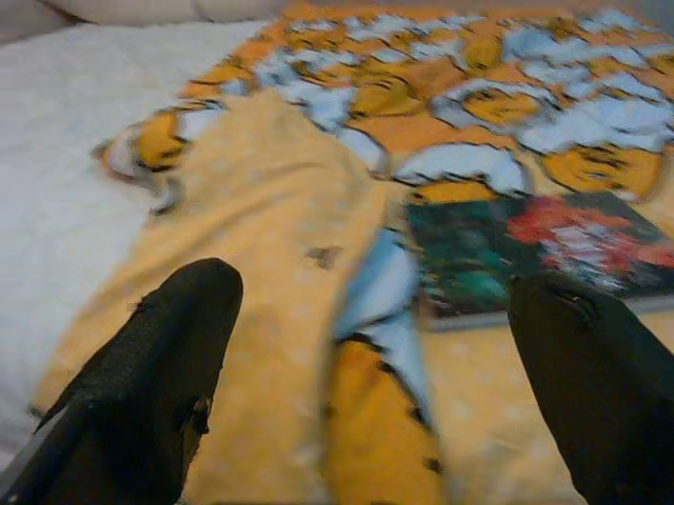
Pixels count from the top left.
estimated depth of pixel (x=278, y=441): 24.0 cm
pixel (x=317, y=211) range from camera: 34.0 cm
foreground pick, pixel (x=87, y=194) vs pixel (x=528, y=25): pixel (x=87, y=194)
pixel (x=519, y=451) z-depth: 25.6 cm
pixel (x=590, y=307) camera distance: 7.6 cm
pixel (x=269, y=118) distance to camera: 42.6 cm
